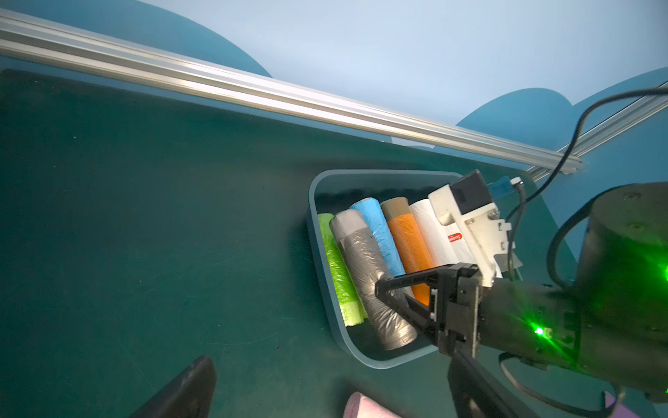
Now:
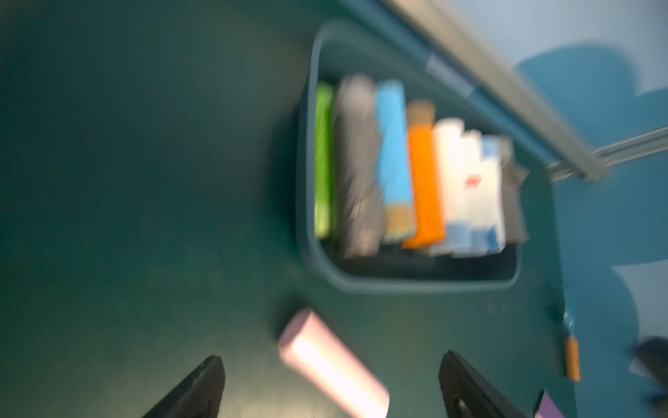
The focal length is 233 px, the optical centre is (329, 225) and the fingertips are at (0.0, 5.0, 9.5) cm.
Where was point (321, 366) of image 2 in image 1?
out of view
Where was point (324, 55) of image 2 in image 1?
[316, 190]
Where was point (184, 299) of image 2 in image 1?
[264, 412]
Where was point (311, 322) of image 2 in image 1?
[363, 405]
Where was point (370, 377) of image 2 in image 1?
out of view
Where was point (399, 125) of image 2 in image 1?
[381, 225]
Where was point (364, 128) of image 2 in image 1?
[361, 241]
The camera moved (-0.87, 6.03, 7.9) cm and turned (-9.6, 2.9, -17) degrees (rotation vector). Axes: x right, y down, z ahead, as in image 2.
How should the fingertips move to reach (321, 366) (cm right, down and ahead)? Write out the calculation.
Match in image 1: out of view, so can't triangulate
Estimated depth ~ 21.2 cm
Right of the camera ~ -0.7 cm
Down from the camera ~ 12.0 cm
From the fingertips = (right, down, depth) - fingertips = (-0.7, 12.0, 21.2) - (0.0, 5.0, 9.5) = (-0.7, 7.0, 11.7) cm
Is that point where the fingertips would close? no
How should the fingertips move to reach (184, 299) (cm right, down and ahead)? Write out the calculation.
Match in image 1: (264, 412)
Lens distortion: small, but non-square pixels can throw off triangulation
Estimated depth ~ 20.0 cm
Right of the camera ~ -12.4 cm
Down from the camera ~ 5.9 cm
From the fingertips = (right, down, depth) - fingertips = (-12.4, 5.9, 20.0) - (0.0, 5.0, 9.5) = (-12.4, 0.9, 10.5) cm
Is that point where the fingertips would close? no
